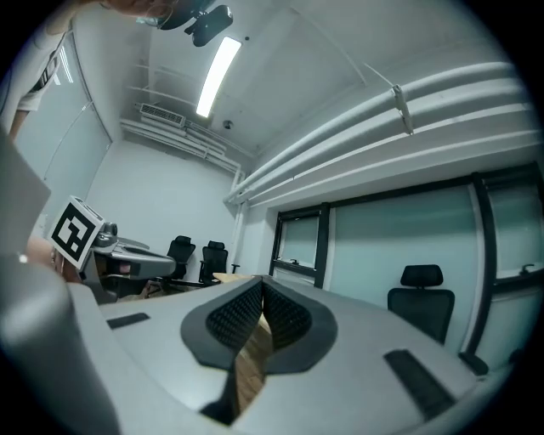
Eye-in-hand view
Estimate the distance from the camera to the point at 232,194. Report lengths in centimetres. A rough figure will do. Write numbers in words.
Two hundred thirty-one centimetres

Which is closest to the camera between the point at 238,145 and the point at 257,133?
The point at 257,133

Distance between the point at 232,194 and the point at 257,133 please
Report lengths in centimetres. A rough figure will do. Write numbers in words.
One hundred thirty-four centimetres

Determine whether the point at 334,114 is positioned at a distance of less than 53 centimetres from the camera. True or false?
False

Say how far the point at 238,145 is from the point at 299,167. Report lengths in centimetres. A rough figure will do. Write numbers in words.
Two hundred eight centimetres

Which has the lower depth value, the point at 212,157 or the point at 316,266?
The point at 316,266

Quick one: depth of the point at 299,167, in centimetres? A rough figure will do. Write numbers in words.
One hundred thirty centimetres

